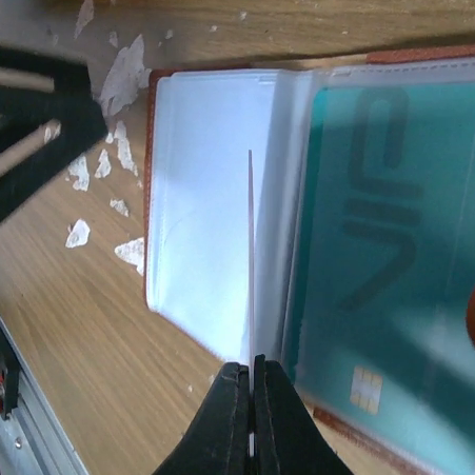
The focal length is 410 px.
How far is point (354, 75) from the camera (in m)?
0.10
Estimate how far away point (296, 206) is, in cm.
11.8
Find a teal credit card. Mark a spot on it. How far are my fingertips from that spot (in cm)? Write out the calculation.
Where the fingertips would meet: at (252, 384), depth ≈ 9.6 cm
Teal credit card: at (422, 178), depth ≈ 9.1 cm
Ahead = object depth - fingertip depth = 9.1 - 9.6 = -0.5 cm
Right of the fingertips ≈ 3.8 cm
Down from the fingertips ≈ -4.7 cm
Straight-line distance = sqrt(ahead^2 + right^2 + down^2) = sqrt((-0.5)^2 + 3.8^2 + (-4.7)^2) = 6.1 cm
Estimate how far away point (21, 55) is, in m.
0.17
